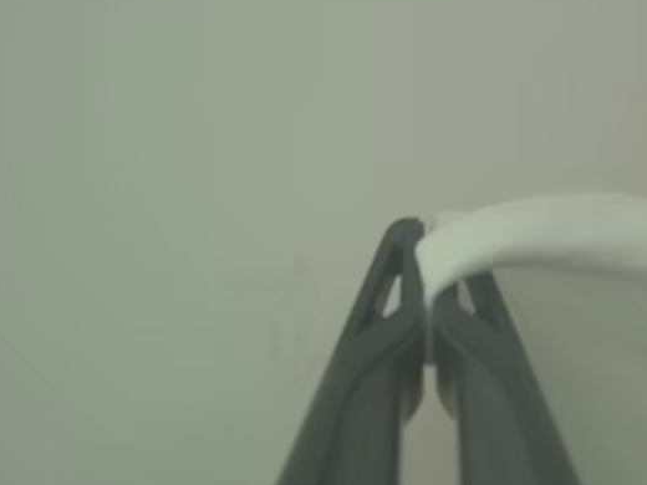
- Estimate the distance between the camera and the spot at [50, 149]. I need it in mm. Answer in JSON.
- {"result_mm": 299}
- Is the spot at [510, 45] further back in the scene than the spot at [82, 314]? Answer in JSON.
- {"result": false}
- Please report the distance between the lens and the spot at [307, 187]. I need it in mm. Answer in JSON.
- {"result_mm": 292}
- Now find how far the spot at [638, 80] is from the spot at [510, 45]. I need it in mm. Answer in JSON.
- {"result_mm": 66}
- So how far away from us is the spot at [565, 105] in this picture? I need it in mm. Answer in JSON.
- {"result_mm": 273}
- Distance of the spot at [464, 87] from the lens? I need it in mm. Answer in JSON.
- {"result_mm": 276}
